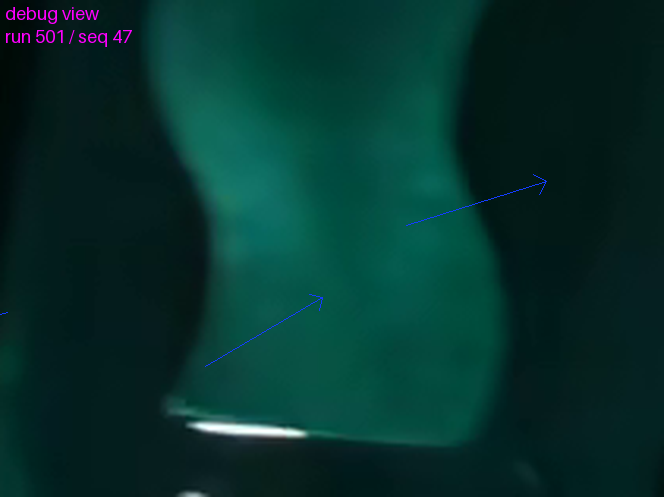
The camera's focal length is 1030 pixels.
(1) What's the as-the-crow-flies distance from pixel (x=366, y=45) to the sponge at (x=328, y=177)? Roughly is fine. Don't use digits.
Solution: thirty-two millimetres
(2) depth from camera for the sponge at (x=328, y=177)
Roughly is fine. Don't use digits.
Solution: two hundred forty-nine millimetres
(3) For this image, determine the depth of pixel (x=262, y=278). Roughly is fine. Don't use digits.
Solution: two hundred fifty-three millimetres
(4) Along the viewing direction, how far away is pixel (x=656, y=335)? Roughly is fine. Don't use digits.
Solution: two hundred fifty-two millimetres
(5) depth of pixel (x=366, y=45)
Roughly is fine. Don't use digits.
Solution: two hundred forty-four millimetres
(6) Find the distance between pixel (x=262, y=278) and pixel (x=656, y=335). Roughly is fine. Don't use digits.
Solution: one hundred millimetres
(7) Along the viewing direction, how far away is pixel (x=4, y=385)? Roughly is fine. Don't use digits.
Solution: two hundred fifty-eight millimetres
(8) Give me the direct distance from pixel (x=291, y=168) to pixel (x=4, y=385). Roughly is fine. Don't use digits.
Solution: eighty-eight millimetres
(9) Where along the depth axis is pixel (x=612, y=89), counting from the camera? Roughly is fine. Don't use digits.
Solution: two hundred forty-seven millimetres
